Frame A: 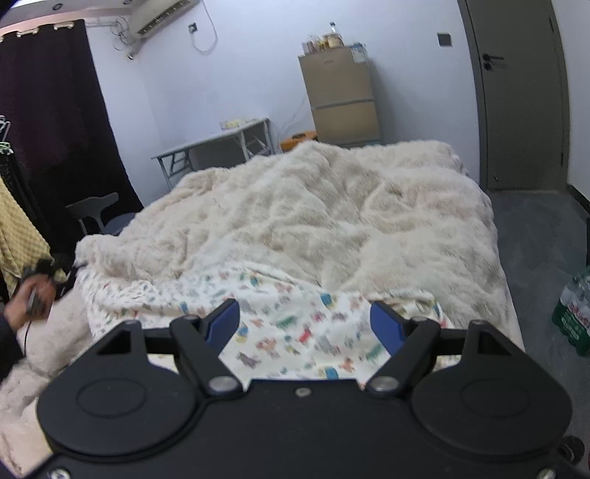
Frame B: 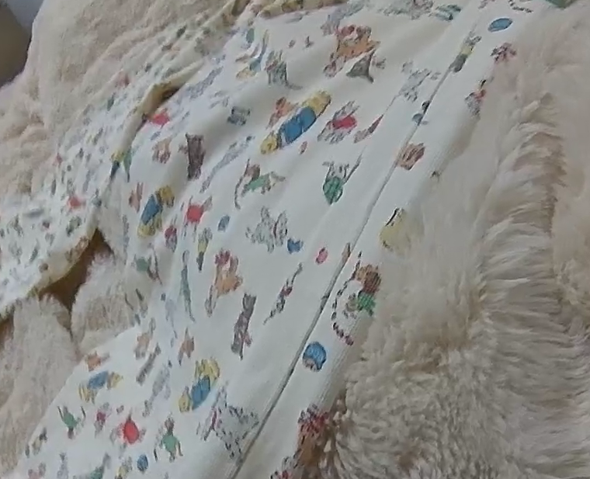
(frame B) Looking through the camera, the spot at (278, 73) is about 0.3 metres away.
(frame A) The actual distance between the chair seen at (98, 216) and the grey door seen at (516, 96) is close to 2.8 metres.
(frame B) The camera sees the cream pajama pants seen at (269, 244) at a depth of 0.2 metres.
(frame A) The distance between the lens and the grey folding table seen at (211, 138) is 1.8 metres.
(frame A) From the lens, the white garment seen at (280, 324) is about 0.3 metres away.
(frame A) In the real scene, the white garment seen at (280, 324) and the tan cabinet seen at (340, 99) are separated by 1.5 metres, point to point.
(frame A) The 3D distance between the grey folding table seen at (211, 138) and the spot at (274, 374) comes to 1.9 metres.
